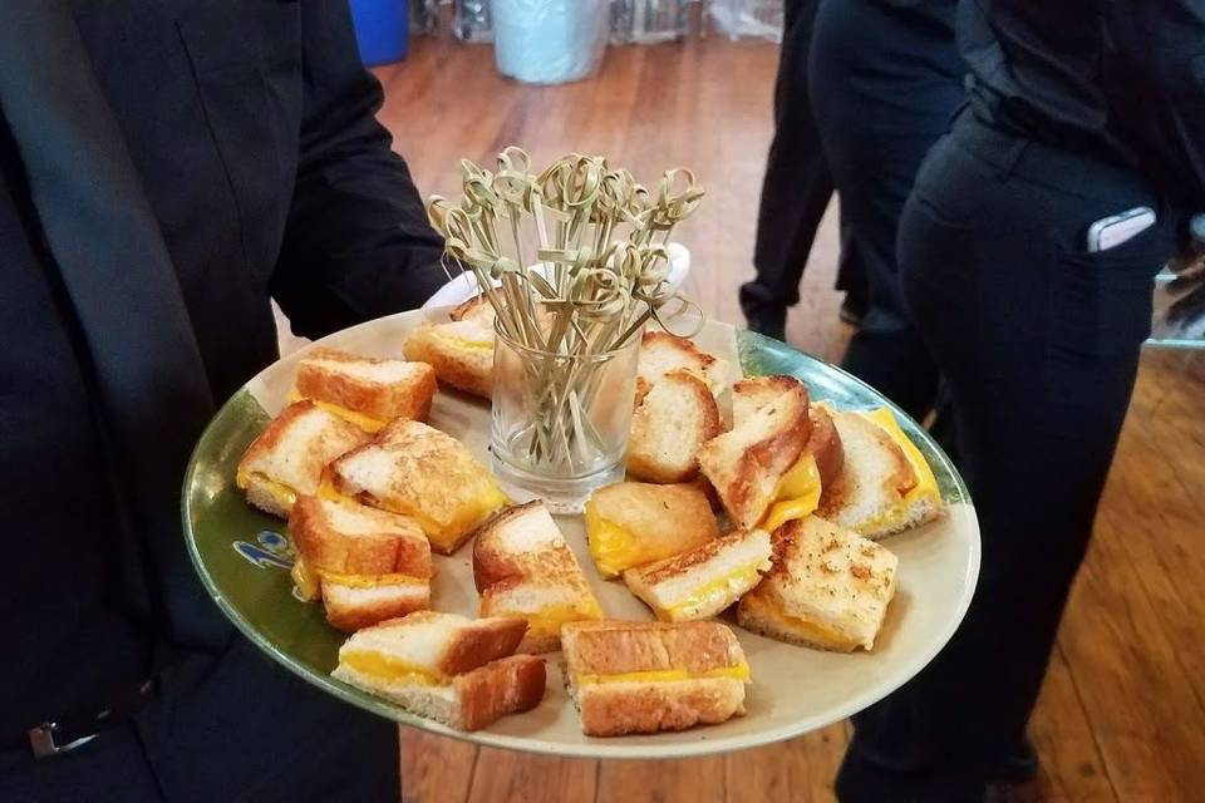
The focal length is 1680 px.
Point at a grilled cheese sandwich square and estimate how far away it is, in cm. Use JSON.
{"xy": [444, 666], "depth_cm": 67.6}
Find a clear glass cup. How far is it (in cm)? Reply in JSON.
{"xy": [560, 420], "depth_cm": 79.9}
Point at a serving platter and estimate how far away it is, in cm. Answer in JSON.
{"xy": [552, 724], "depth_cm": 68.2}
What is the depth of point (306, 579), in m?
0.725
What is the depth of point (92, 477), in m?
0.751
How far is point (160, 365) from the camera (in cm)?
74.4
